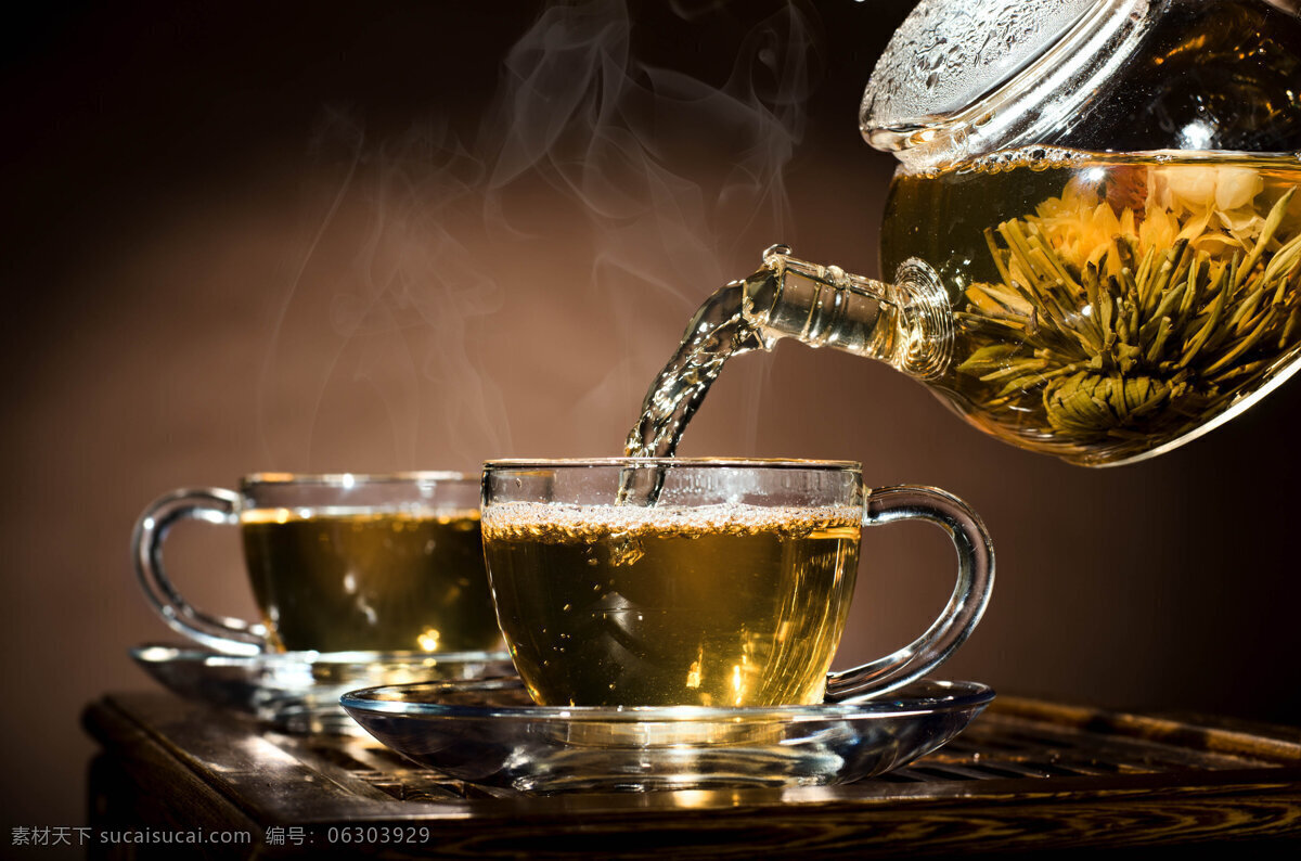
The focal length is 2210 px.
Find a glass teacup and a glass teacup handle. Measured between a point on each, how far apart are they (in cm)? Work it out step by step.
Glass teacup: at (701, 579), depth ≈ 46.3 cm
Glass teacup handle: at (956, 605), depth ≈ 47.8 cm
Offset in the image plane ≈ 5.6 cm
Depth offset = 47.8 - 46.3 = 1.5 cm
Straight-line distance = sqrt(offset in the image plane^2 + depth offset^2) = sqrt(5.6^2 + 1.5^2) = 5.8 cm
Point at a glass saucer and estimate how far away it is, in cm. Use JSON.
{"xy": [658, 735], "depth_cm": 43.6}
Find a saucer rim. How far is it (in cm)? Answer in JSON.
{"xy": [657, 712], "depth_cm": 43.1}
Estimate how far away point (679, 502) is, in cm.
46.2
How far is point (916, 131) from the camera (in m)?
0.516
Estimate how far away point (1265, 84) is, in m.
0.497
